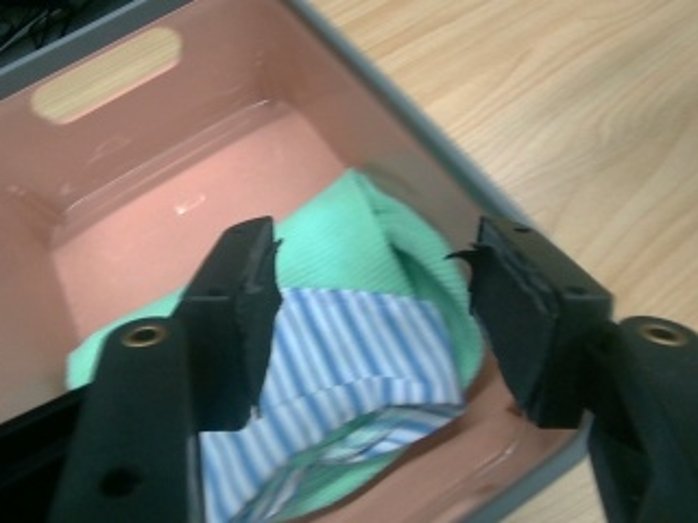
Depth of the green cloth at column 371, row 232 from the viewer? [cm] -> 22.3 centimeters
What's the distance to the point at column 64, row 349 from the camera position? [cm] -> 23.6 centimeters
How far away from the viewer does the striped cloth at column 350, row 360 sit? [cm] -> 20.1 centimeters
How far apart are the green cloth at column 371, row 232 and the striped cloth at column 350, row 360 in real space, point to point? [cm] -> 6.1 centimeters
